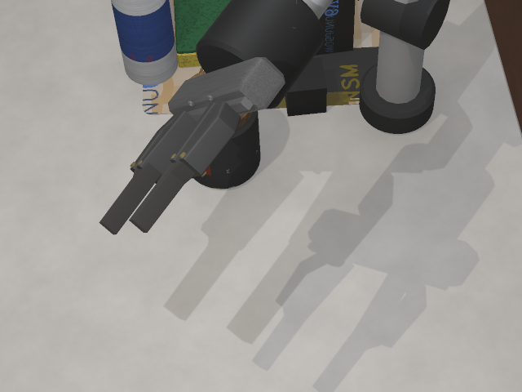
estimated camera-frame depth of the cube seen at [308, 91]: 4.3 ft
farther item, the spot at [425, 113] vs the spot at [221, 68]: The spot at [425, 113]
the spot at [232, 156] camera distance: 4.0 ft
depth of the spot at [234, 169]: 4.1 ft
